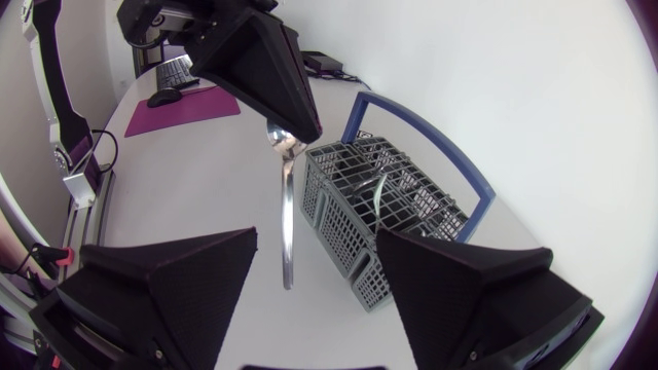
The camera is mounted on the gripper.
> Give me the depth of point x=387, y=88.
It's 84.2 cm away.
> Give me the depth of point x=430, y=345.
It's 5.2 cm away.
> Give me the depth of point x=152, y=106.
It's 58.1 cm away.
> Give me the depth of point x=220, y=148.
It's 48.4 cm away.
